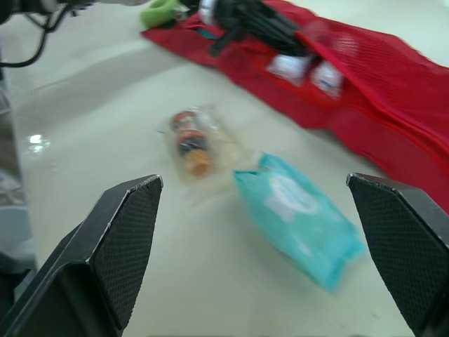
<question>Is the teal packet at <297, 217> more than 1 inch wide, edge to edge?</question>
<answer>Yes.</answer>
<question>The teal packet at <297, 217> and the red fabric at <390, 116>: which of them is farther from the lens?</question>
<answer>The red fabric.</answer>
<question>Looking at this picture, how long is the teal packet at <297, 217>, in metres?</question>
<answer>Roughly 0.091 metres.</answer>
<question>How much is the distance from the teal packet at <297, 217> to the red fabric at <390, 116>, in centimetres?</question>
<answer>Roughly 13.1 centimetres.</answer>
